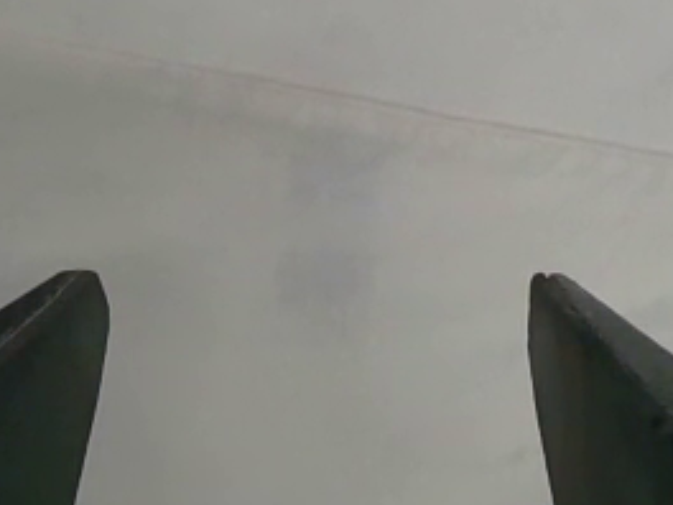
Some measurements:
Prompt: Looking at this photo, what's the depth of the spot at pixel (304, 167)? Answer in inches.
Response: 10.4 inches

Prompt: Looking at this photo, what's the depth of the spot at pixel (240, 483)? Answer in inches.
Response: 10.9 inches

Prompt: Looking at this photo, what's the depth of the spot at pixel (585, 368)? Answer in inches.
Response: 4.4 inches

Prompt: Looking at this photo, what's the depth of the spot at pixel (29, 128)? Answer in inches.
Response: 9.1 inches

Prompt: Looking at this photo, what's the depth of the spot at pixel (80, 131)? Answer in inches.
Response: 9.3 inches

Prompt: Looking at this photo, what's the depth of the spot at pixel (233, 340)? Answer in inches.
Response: 10.5 inches

